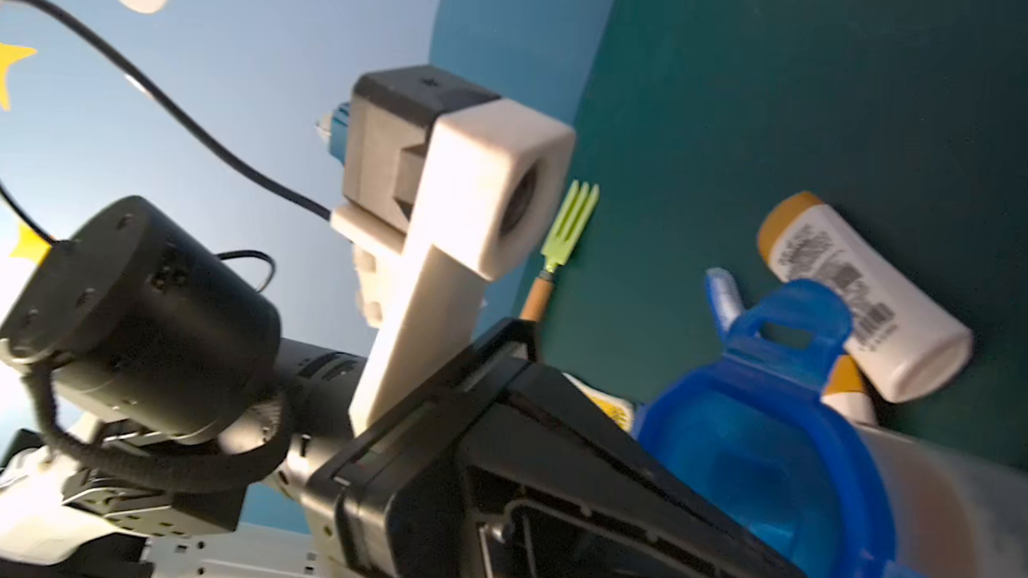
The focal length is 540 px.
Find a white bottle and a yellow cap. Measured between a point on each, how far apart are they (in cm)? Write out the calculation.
White bottle: pixel (910, 346), depth ≈ 22.4 cm
Yellow cap: pixel (803, 199), depth ≈ 29.3 cm
Gap across the image ≈ 7.1 cm
Depth gap = 29.3 - 22.4 = 6.9 cm
Straight-line distance = sqrt(gap across the image^2 + depth gap^2) = sqrt(7.1^2 + 6.9^2) = 9.9 cm
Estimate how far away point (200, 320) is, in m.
0.16
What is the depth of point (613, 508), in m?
0.12
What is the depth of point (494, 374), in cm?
16.4
